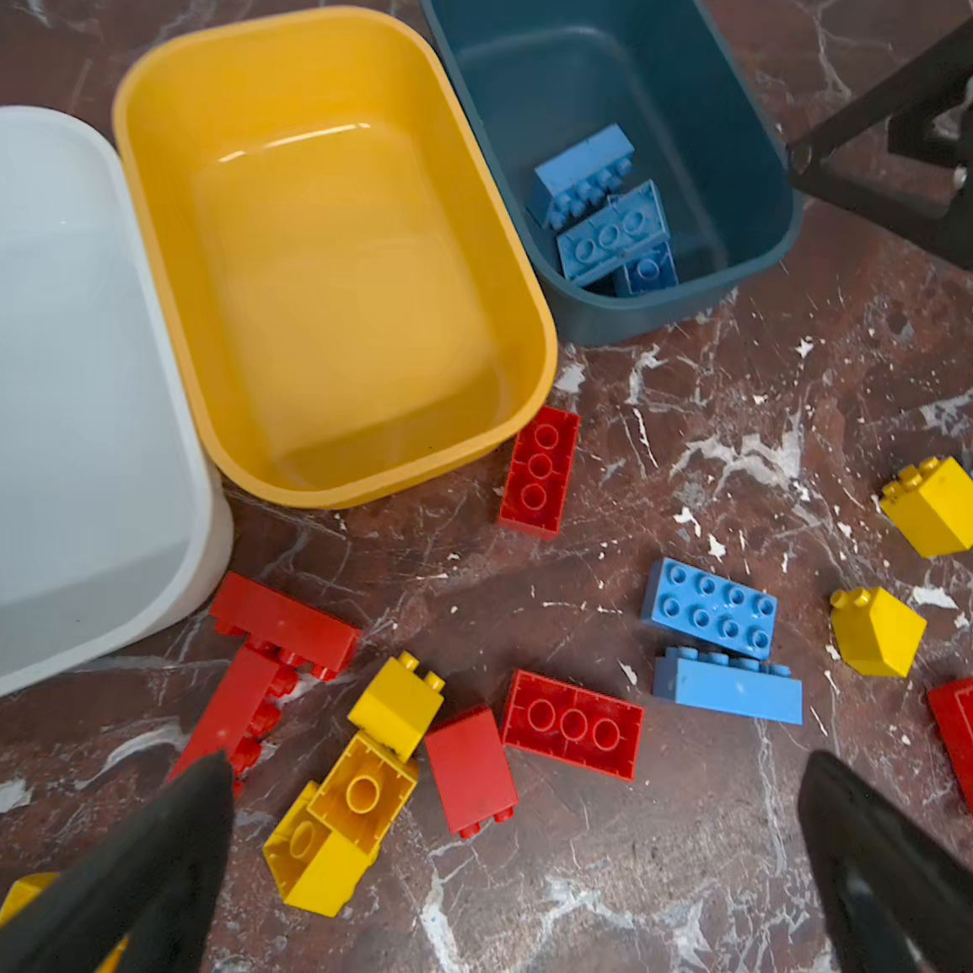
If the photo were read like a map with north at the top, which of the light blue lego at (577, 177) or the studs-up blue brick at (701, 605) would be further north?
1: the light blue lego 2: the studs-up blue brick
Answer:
1
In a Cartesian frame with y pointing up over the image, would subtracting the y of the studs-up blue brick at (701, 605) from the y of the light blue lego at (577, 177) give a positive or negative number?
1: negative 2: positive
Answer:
2
